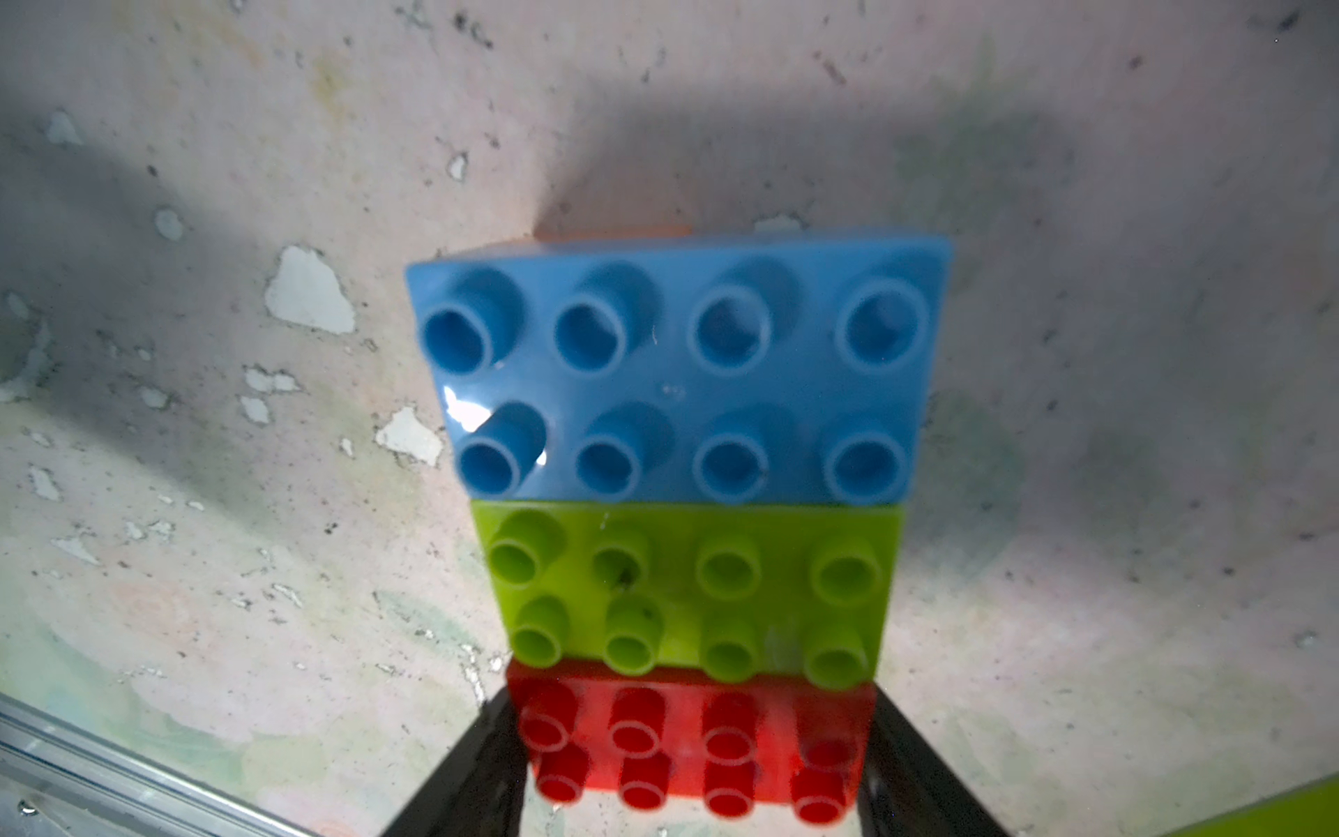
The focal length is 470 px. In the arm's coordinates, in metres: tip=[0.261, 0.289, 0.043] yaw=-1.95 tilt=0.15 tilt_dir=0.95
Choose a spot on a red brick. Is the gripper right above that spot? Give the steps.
Red brick: at (696, 747)
Where the gripper would land: (679, 700)
Gap right in the picture ≈ 0.005 m
Gap up in the picture ≈ 0.003 m
Picture right, in the arm's axes = (cos(yaw), sin(yaw)) = (cos(-1.95), sin(-1.95)) = (-0.370, -0.929)
Picture up, in the arm's axes = (-sin(yaw), cos(yaw)) = (0.929, -0.370)
Move = gap right × picture right + gap up × picture up = 0.005 × (-0.370, -0.929) + 0.003 × (0.929, -0.370) = (0.001, -0.006) m
Goal = tip + move = (0.261, 0.289) + (0.001, -0.006) = (0.262, 0.283) m
Length of the move = √(0.001² + (-0.006)²) = 0.006 m
Lined up (within 0.02 m)? 0.006 < 0.02, so yes
